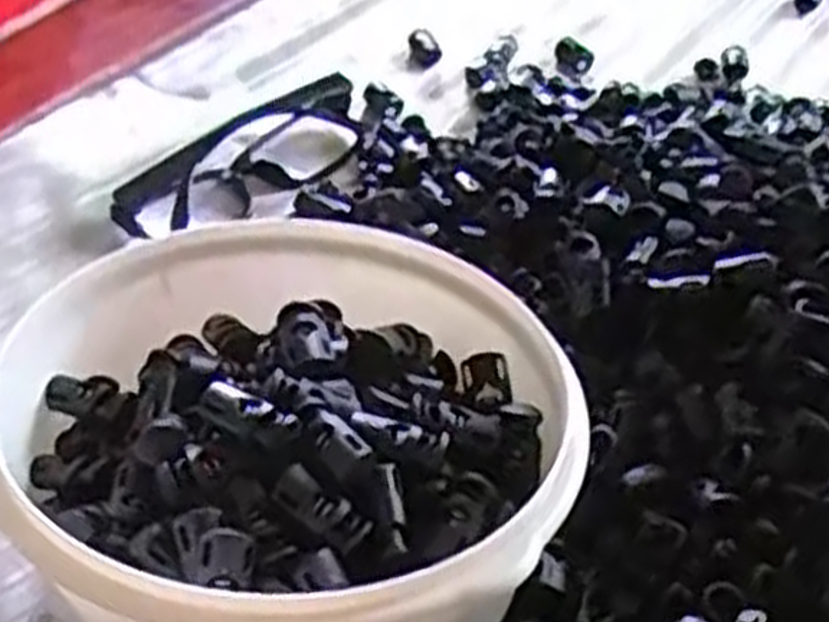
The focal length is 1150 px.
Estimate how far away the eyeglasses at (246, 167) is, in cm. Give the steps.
Endpoints: (113, 223), (350, 111)
Actual size ≈ 11.1 cm
Size in pixels = √((350 − 113)² + (223 − 111)²) = 262 px
Distance from the camera = focal length × actual size / size in pixels = 1150 × 11.1 / 262 = 48.7 cm
